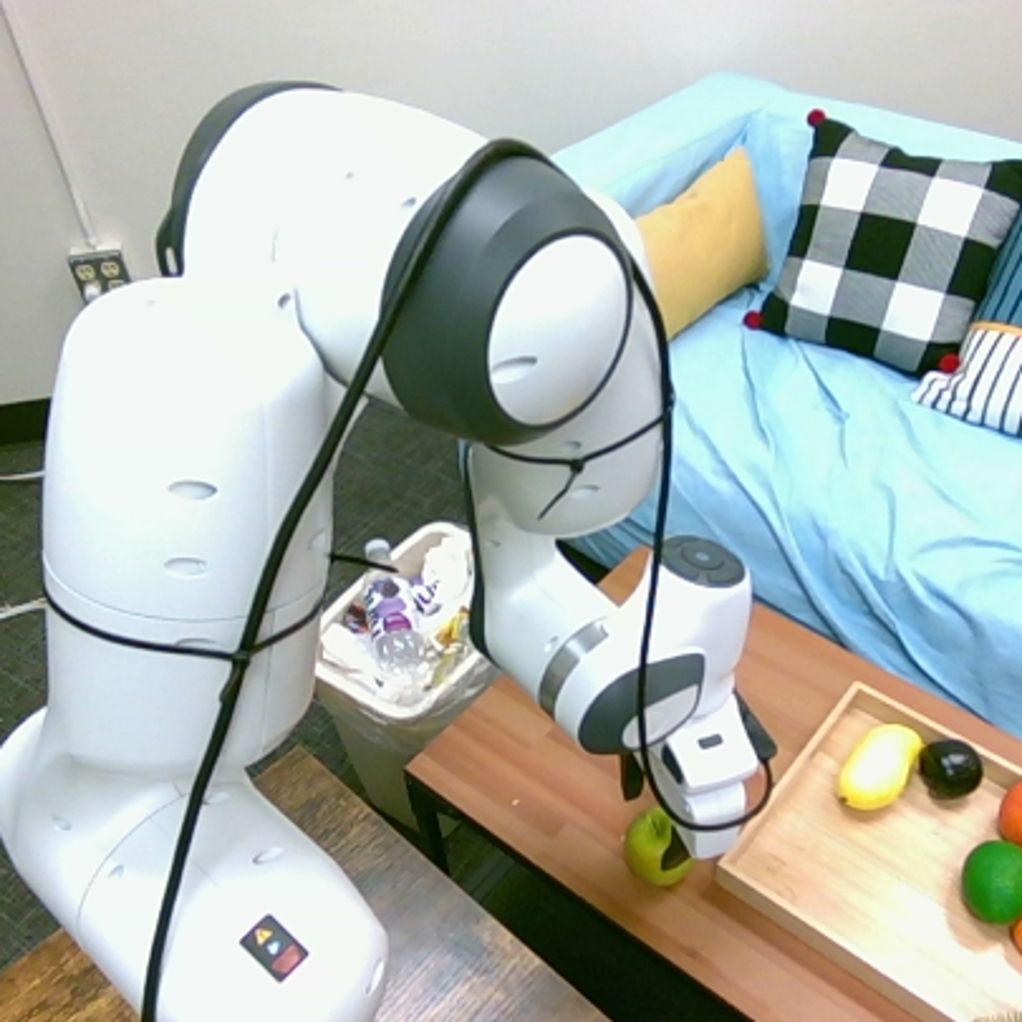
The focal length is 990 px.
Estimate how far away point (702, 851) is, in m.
0.811
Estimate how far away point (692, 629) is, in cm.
71.0
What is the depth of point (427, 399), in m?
0.360
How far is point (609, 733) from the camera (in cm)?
69.1
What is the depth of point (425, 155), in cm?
35.4
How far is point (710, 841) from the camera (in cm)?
80.6
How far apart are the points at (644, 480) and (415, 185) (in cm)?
22.5
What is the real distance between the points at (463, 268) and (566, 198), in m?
0.046
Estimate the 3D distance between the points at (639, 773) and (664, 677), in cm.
29.0
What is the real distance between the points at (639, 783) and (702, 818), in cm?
18.5
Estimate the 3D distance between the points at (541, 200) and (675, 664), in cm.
41.5
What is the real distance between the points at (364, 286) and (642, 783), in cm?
69.9
